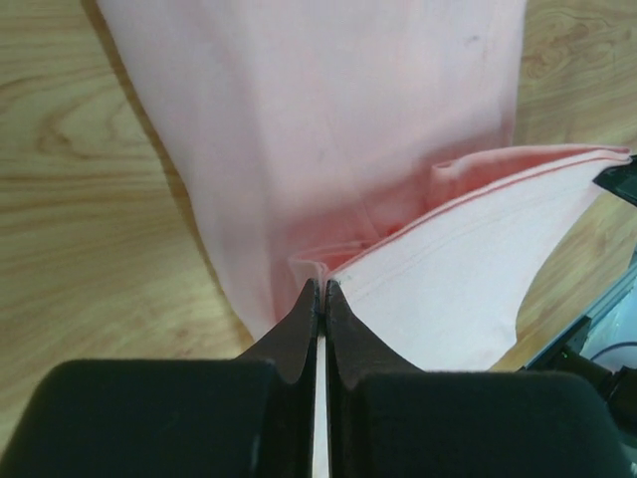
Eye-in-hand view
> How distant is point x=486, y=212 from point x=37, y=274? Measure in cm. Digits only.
21.0
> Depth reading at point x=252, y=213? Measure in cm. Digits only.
17.1
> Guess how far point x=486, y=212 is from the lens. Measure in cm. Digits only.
21.7
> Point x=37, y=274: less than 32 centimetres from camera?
Yes
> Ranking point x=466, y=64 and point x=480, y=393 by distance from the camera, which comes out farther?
point x=466, y=64
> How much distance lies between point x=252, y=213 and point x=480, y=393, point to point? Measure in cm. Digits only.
14.9
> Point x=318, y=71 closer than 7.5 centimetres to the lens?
No
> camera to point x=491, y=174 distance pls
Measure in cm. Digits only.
21.7
